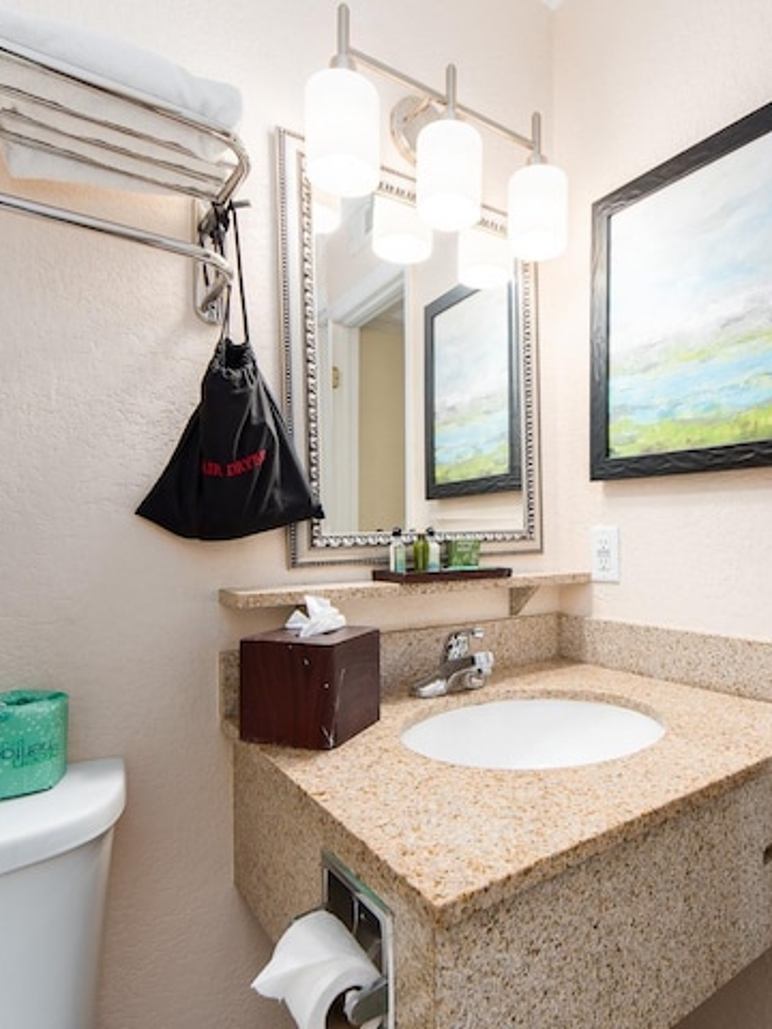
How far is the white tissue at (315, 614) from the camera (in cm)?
85.6
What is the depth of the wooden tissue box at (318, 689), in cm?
79.1
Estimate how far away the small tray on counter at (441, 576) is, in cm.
105.3
